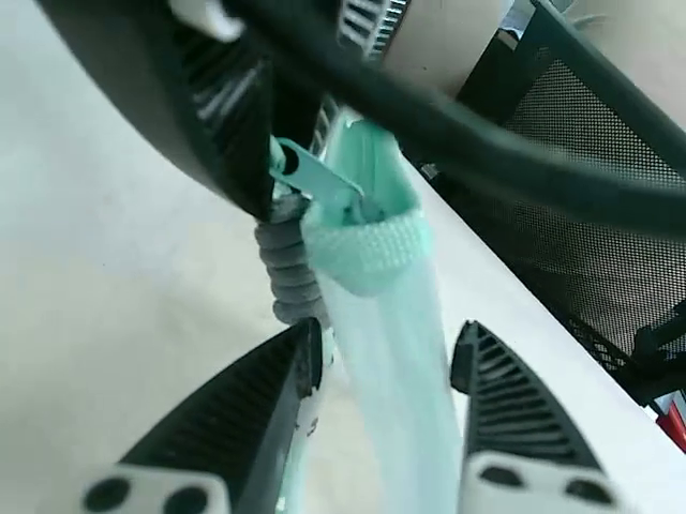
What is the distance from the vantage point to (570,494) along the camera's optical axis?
6.8 centimetres

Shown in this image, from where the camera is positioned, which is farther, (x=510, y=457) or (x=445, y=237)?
(x=445, y=237)

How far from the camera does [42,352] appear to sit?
0.215 m

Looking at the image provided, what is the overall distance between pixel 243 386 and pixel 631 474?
38.8cm

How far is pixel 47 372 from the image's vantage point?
8.32 inches

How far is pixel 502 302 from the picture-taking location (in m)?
0.422

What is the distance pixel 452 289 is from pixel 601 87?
0.377m

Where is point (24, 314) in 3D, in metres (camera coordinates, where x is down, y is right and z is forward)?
(0.026, -0.149, 0.220)

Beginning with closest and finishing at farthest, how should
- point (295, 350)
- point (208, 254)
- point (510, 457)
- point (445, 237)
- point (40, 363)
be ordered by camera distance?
point (510, 457), point (295, 350), point (40, 363), point (208, 254), point (445, 237)

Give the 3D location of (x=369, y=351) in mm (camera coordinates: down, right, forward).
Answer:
(23, 4, 117)

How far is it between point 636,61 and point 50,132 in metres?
0.632

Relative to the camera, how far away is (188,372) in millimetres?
244

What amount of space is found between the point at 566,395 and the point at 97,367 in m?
0.339

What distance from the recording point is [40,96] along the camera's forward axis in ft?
0.980

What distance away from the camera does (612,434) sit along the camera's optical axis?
1.287 ft

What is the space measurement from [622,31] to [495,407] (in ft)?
2.125

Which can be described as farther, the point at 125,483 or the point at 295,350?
the point at 295,350

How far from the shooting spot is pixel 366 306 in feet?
0.355

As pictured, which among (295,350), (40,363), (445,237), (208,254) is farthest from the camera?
(445,237)

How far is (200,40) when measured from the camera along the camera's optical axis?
0.066 metres

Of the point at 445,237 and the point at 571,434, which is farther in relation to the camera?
the point at 445,237

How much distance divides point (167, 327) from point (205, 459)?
181 millimetres

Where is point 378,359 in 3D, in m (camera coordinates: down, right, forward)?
(0.025, 0.007, 0.118)
